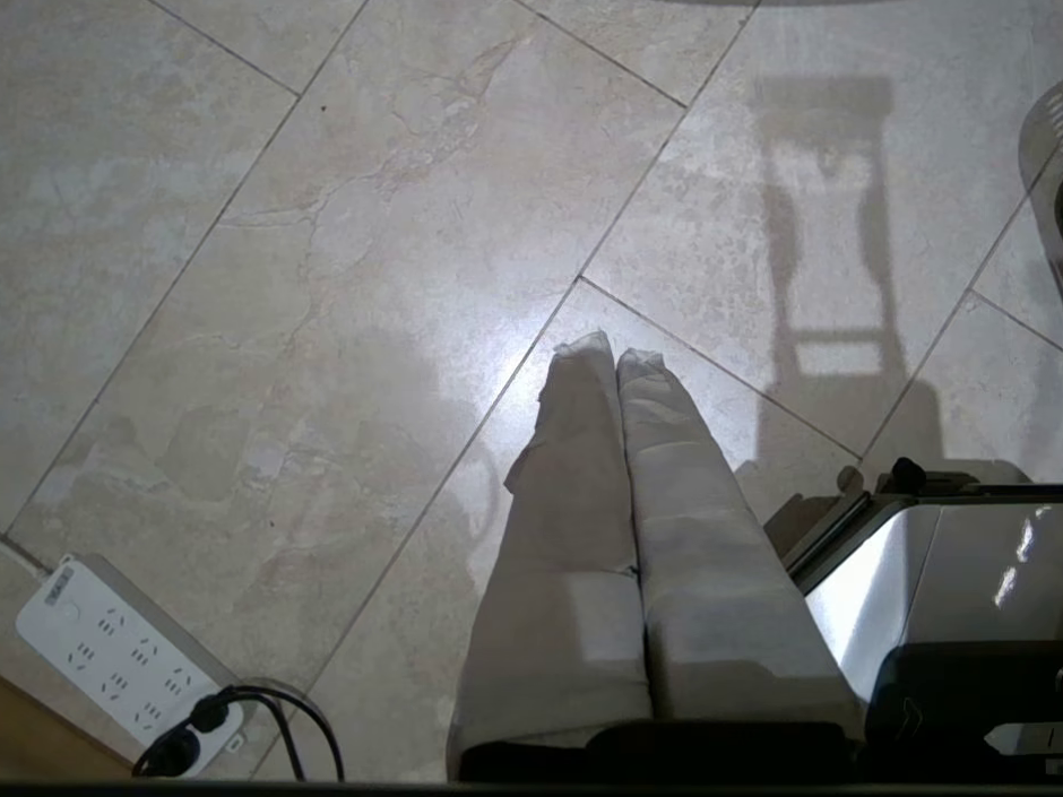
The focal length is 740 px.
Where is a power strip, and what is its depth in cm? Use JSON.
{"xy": [91, 623], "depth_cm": 68.4}
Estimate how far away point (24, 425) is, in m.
0.720
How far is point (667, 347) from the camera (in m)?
0.726
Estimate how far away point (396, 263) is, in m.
0.727
